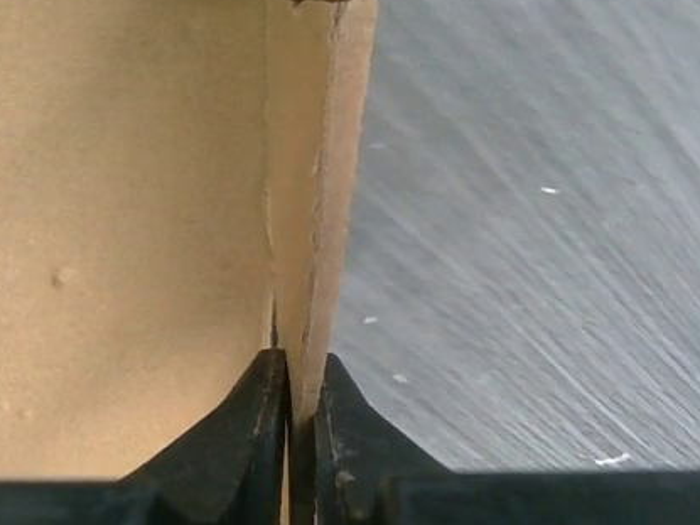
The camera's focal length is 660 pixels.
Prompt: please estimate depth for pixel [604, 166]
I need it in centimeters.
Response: 18.0 centimeters.

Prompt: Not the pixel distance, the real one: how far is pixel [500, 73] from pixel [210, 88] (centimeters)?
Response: 7.0 centimeters.

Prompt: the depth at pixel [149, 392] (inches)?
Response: 6.4 inches.

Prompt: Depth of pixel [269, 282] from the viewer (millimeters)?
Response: 157 millimeters.

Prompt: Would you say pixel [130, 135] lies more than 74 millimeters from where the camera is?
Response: Yes.

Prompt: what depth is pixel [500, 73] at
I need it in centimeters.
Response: 16.1 centimeters.

